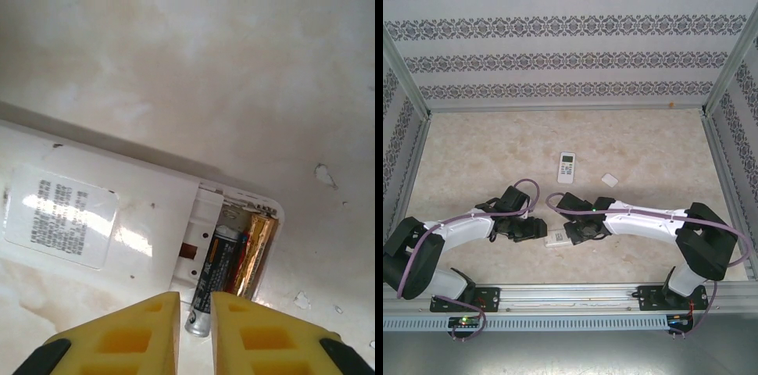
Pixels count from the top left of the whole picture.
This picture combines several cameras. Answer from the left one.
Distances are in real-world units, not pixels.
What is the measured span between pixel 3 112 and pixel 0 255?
59 millimetres

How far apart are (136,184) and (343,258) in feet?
0.292

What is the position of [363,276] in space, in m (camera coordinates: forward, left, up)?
(0.125, -0.073, -0.037)

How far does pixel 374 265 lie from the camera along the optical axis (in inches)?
4.86

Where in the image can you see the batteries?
(219, 259)

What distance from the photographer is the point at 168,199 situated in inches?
4.37

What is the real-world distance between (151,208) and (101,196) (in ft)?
0.061

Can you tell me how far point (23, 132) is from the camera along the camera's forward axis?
119 mm

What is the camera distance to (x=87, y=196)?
11.3 cm

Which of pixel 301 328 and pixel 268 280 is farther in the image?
pixel 268 280

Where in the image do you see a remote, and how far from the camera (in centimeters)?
[85, 212], 11.4 centimeters

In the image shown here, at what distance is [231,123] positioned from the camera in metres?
0.121

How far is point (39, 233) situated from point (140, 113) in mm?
61

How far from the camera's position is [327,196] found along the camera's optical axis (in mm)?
121

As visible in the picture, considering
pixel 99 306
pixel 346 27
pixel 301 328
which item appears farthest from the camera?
pixel 99 306

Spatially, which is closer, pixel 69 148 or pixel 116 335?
pixel 116 335

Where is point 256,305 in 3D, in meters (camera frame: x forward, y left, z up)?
(0.079, -0.018, -0.031)

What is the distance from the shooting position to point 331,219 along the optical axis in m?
0.123

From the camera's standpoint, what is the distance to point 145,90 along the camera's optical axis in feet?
0.402
